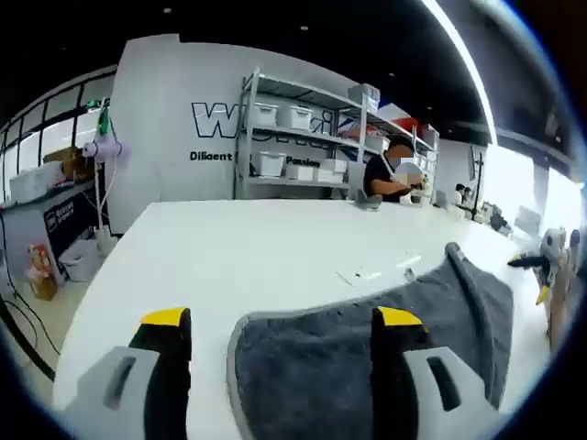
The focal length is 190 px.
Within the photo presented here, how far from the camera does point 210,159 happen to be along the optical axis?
2152 millimetres

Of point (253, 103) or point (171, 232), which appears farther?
point (253, 103)

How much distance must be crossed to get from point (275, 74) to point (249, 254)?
8.876 ft

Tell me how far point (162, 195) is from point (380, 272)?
7.619 feet

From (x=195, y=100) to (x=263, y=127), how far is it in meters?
1.02

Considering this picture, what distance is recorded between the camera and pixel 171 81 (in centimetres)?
150.1

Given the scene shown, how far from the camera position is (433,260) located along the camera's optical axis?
408 millimetres

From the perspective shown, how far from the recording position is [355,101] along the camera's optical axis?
2403 mm

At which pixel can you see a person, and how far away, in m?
[394, 173], 1.317 m

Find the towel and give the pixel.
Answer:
(367,357)

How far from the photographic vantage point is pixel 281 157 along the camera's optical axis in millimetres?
2098

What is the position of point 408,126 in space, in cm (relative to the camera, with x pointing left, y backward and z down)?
(-295.3, -362.9, -234.2)

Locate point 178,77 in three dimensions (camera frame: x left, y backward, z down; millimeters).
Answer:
(1301, -1529, -1711)

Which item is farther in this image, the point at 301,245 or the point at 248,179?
the point at 248,179

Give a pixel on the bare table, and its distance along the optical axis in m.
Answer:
[230, 247], 0.390 m

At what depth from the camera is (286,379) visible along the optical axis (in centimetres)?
12.9

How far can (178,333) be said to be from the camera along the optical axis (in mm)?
73

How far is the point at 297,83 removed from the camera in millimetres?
1720

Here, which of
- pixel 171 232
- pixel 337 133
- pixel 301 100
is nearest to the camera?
pixel 171 232

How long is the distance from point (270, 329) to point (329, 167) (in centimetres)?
244.0
